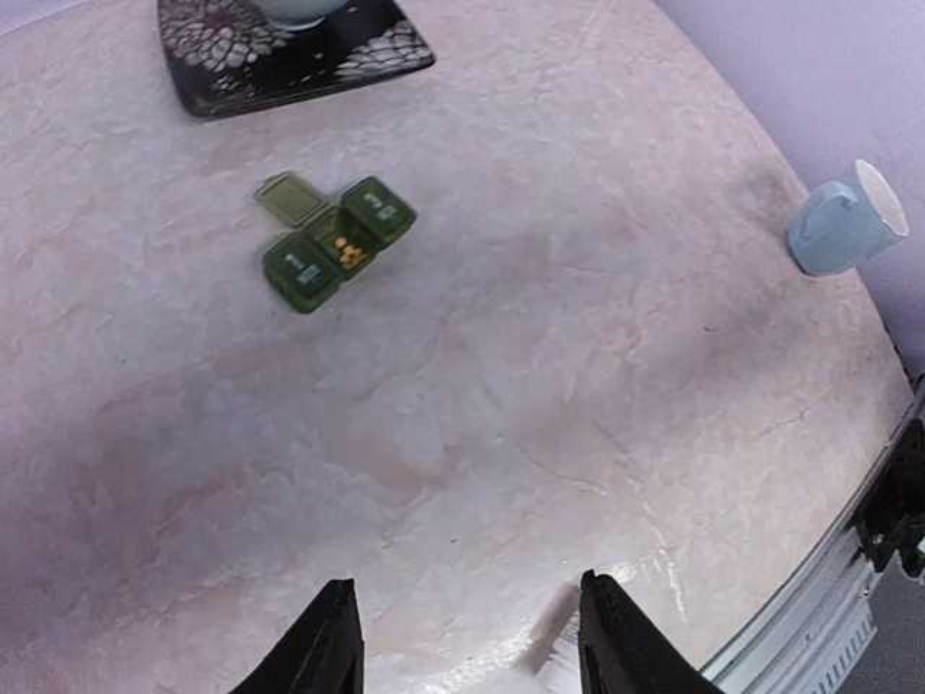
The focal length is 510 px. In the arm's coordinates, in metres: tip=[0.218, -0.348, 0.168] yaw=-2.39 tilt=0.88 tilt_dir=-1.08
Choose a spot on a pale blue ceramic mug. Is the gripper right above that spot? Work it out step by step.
Pale blue ceramic mug: at (853, 217)
Going straight down, the gripper lands at: (372, 567)
Error right in the image ≈ 0.373 m
Error up in the image ≈ 0.238 m
Image right, in the arm's axes = (cos(yaw), sin(yaw)) = (cos(-2.39), sin(-2.39)) = (-0.731, -0.683)
Image up, in the arm's axes = (-sin(yaw), cos(yaw)) = (0.683, -0.731)
Move = error right · image right + error up · image up = 0.373 · (-0.731, -0.683) + 0.238 · (0.683, -0.731) = (-0.110, -0.429) m
Target = tip + move = (0.218, -0.348) + (-0.110, -0.429) = (0.108, -0.777) m
Distance to move = √((-0.110)² + (-0.429)²) = 0.443 m
Lined up (within 0.02 m)? 0.443 ≥ 0.02, so no
